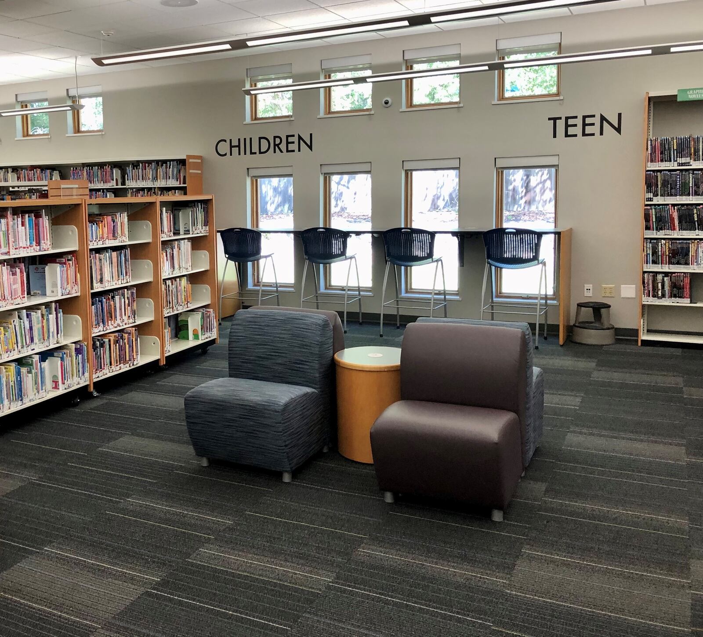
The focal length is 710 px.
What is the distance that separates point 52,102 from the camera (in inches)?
401

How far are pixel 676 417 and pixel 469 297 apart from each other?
335cm

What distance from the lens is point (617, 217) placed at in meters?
6.89

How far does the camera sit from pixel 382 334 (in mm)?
7074

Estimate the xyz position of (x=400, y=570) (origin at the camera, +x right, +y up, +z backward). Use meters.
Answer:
(0.18, -0.94, -2.65)

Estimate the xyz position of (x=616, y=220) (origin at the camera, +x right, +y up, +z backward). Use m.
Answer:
(2.57, 0.95, -6.90)

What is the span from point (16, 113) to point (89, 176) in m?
1.19

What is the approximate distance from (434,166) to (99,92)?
197 inches

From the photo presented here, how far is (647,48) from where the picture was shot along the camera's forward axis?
5660 millimetres

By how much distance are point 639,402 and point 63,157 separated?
847 cm

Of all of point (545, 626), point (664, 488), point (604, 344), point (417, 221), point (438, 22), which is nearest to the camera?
point (545, 626)

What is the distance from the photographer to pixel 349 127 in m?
7.91

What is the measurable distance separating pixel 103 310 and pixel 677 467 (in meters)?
3.83

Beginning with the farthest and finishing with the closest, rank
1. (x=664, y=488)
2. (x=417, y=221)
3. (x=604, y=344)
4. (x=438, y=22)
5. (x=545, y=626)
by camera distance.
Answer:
(x=417, y=221) → (x=604, y=344) → (x=438, y=22) → (x=664, y=488) → (x=545, y=626)

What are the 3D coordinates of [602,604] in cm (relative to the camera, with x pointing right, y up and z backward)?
(85, -97, -241)

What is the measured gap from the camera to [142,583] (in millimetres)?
2580

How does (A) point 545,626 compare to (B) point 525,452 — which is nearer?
(A) point 545,626

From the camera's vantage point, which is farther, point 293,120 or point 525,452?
point 293,120

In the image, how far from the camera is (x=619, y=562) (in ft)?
8.87

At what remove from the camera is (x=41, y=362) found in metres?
4.55

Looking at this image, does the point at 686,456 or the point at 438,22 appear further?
the point at 438,22

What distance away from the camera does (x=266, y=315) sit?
151 inches

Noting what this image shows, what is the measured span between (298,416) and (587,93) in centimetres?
492
